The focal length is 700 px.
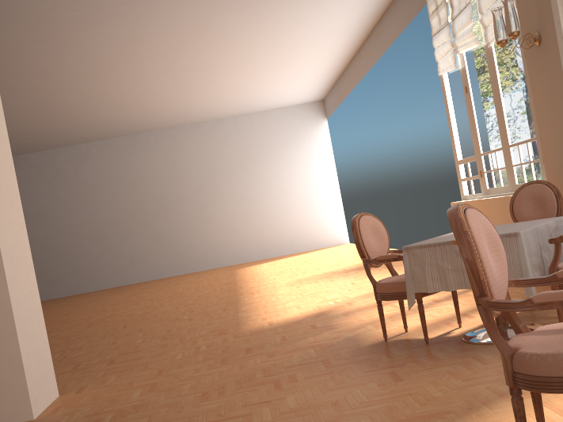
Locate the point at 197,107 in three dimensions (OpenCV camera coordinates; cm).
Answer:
(-202, -248, 1690)

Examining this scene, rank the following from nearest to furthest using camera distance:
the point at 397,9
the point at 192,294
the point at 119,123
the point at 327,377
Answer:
the point at 327,377 < the point at 397,9 < the point at 192,294 < the point at 119,123

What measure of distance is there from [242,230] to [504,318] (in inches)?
587

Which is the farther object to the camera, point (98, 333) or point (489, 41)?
point (98, 333)

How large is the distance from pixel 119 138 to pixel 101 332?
1103cm

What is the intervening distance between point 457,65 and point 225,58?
5279 millimetres

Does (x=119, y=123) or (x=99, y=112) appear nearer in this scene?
(x=99, y=112)

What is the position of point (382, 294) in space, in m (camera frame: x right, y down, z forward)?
(0.69, 0.58, 4.85)

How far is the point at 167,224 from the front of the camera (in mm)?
19072

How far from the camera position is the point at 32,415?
14.7 ft

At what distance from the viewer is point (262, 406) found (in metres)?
3.81

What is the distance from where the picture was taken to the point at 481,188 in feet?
27.6

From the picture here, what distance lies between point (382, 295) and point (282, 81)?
1143 centimetres

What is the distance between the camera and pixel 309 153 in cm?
1939

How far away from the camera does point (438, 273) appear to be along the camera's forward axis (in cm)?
437

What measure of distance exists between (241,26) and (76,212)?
9878mm

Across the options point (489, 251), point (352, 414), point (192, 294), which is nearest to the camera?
point (489, 251)

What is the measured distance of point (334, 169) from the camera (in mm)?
19428

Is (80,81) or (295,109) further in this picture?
(295,109)

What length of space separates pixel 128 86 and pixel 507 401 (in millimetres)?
11397

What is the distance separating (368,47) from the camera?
13197mm

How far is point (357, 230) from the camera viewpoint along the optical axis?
16.4ft

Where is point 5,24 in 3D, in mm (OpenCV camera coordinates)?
(-3433, -2316, 8749)
